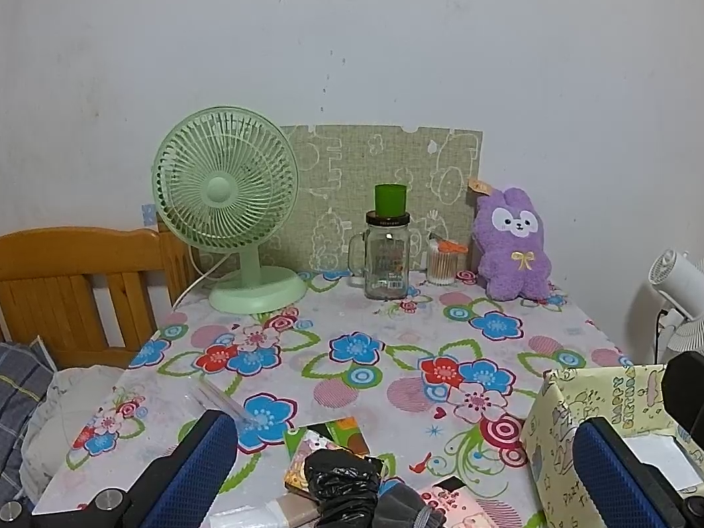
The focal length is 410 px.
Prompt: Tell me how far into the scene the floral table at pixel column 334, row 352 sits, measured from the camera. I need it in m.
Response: 0.533 metres

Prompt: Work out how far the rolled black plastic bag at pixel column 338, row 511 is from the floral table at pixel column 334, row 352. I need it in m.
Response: 0.296 metres

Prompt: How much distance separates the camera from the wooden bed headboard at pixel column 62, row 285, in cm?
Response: 69.3 centimetres

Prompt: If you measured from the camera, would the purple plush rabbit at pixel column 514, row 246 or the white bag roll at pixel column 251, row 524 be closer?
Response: The white bag roll

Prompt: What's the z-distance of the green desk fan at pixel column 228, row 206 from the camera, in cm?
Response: 50.4 centimetres

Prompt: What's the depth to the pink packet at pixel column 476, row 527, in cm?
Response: 28.3 centimetres

